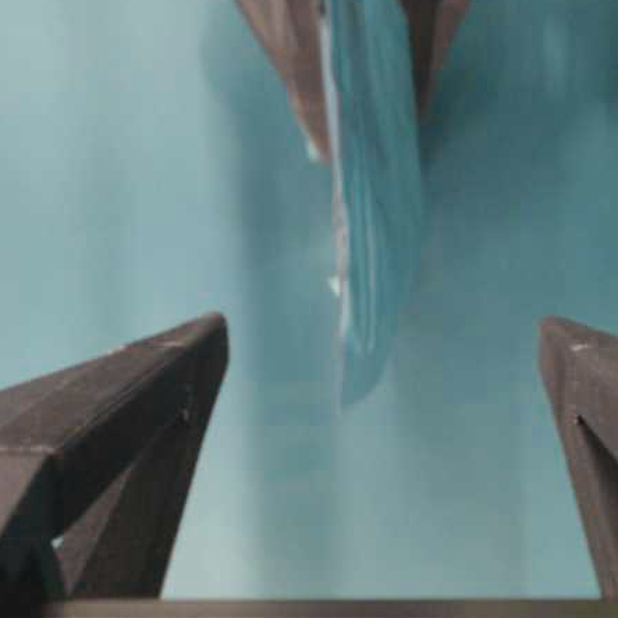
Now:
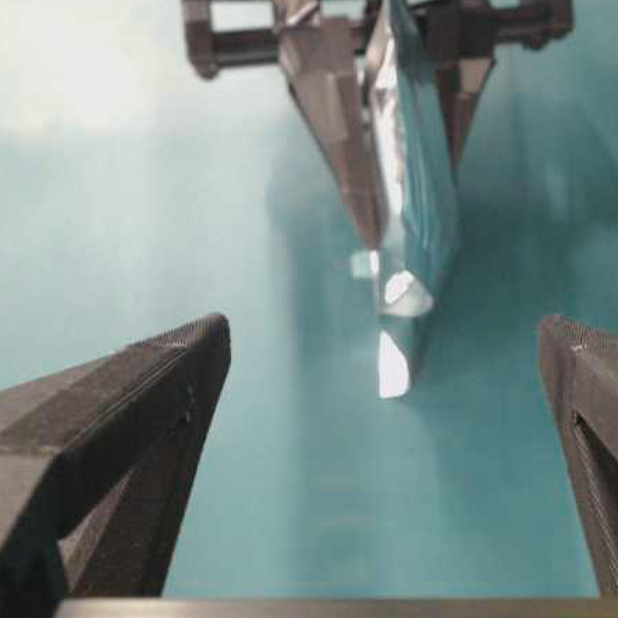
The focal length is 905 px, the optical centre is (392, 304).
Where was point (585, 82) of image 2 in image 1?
out of view
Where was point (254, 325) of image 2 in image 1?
[198, 221]
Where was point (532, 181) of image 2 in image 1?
[526, 45]
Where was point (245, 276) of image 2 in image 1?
[185, 161]
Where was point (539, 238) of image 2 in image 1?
[528, 121]
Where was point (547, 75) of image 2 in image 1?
out of view
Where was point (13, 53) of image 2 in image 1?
out of view
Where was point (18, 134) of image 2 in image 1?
out of view
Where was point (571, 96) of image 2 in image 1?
out of view
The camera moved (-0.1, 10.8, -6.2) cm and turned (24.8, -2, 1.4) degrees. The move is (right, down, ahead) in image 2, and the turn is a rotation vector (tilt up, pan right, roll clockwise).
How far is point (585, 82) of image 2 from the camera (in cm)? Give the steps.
In image 1: out of view, so can't triangulate
Estimated depth: about 42.5 cm
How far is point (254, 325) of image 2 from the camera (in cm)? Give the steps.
In image 1: (198, 221)
Lens distortion: small
With the camera's turn undone = (198, 221) rotated by (-24.8, 2, -1.4) degrees = (224, 630)
Shift in y = 630 - 325 = 305 px
Pixels from centre = 630 - 304 = 326 px
Depth = (focal length * move down - pixels from centre * move ahead) / shift = (905 * 10.8 - 326 * (-6.2)) / 305 = (9774 - (-2021.2)) / 305 = 11795.2 / 305 = 38.7 cm
